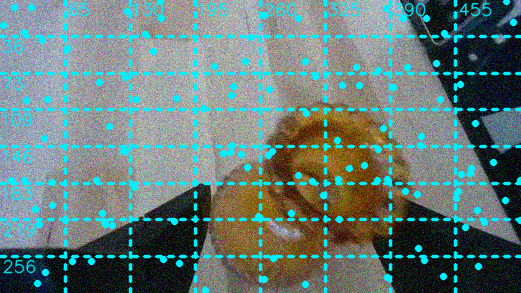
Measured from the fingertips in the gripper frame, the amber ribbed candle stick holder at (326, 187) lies 8 millimeters right, 20 millimeters up and 31 millimeters back.
